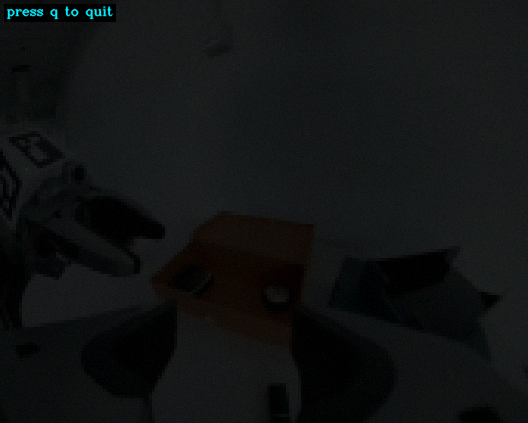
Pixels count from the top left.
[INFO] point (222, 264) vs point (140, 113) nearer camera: point (222, 264)
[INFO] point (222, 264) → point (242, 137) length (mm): 345
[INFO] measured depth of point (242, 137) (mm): 471
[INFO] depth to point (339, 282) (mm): 236
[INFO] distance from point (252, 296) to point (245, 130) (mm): 412
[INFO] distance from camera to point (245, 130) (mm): 460
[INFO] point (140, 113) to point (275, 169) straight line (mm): 682
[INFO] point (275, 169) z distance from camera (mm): 465
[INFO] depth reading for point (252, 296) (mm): 285
